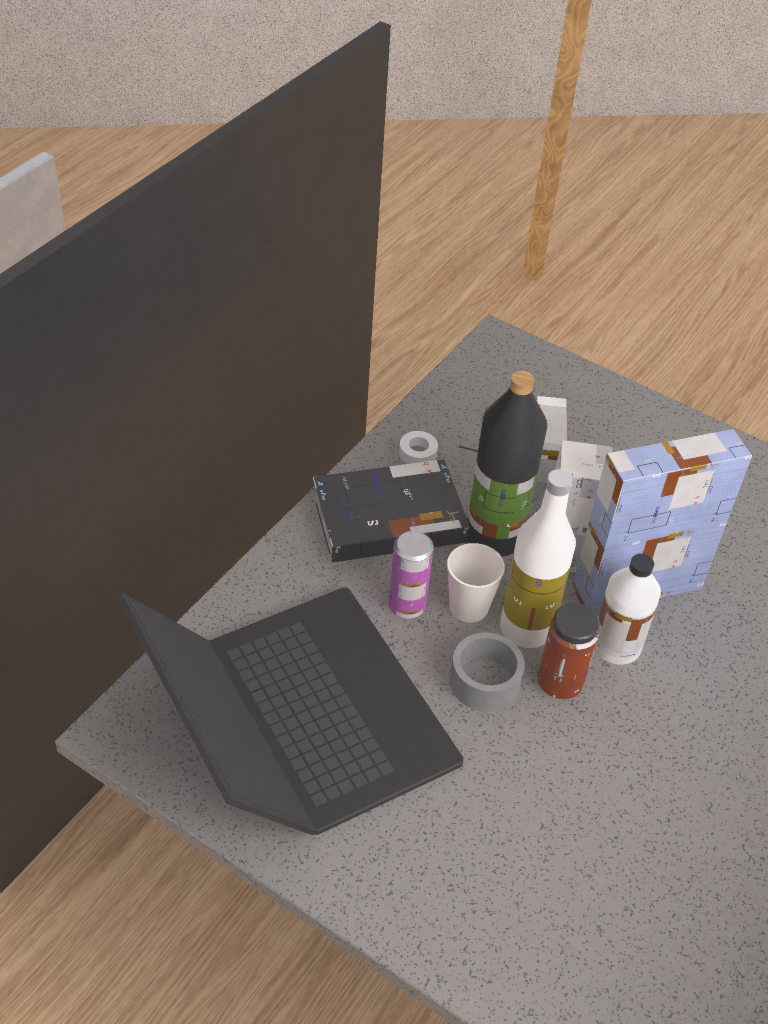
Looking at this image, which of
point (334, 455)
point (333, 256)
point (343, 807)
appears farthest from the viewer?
point (334, 455)

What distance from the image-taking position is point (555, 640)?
1.648m

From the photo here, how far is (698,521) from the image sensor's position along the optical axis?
5.717 feet

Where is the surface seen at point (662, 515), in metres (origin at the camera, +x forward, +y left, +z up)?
(1.706, -0.368, -0.005)

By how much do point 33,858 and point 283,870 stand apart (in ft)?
3.040

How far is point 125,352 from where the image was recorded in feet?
5.984

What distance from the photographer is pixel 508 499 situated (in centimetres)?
180.0

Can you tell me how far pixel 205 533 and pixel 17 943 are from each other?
2.515 ft

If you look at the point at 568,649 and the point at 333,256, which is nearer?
the point at 568,649

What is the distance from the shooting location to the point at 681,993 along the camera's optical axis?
1469 millimetres

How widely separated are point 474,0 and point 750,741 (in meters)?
2.729

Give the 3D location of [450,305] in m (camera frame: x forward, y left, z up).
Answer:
(3.413, -0.176, 0.546)

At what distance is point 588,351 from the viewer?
10.885 feet

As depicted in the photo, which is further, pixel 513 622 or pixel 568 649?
pixel 513 622

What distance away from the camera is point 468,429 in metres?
2.069

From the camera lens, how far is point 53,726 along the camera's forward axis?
2.140 meters

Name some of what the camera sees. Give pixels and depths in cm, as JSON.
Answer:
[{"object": "bottle", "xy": [627, 611], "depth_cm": 169.0}]

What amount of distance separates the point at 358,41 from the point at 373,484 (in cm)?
68.7
